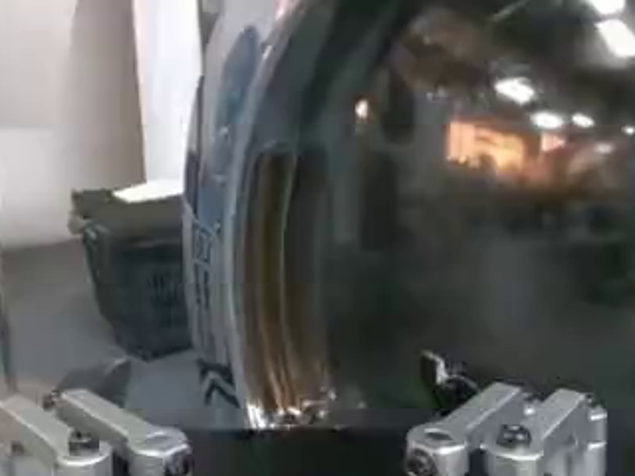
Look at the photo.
In three-dimensional space, how far apart are the point at <40, 203> and the point at <286, 26> (centimeters)? Just the number.

307.1

Let me know the depth of the point at <40, 203>. I need it in centimeters. Just the number.

309.7

I need to know if the point at <286, 26> is closer than 20 cm to the camera. Yes or no?

no

Tell me the distance between the camera and the point at <171, 24>. I need it in centimeters. Just the number.

193.4

20 cm — is the point at <348, 22> closer than that to the camera? Yes or no?

no

please estimate depth for the point at <372, 135>
I need it in centimeters. Just the number.

37.6

Say the depth of the point at <227, 98>. I need it in centimeters. Just the number.

38.4

